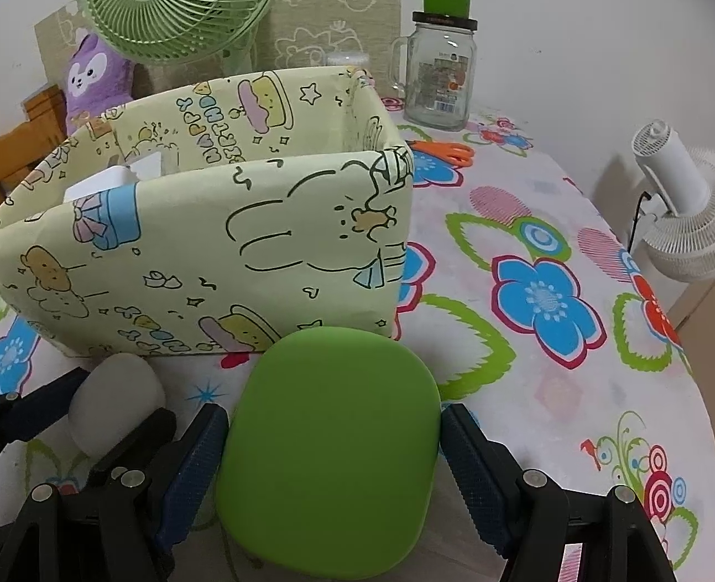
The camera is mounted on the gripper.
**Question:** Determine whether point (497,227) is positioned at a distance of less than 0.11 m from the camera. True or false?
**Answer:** false

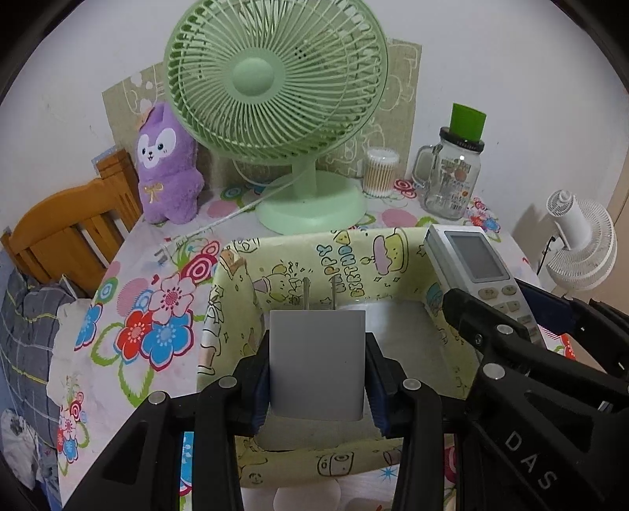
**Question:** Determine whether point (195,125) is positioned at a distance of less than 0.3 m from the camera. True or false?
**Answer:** true

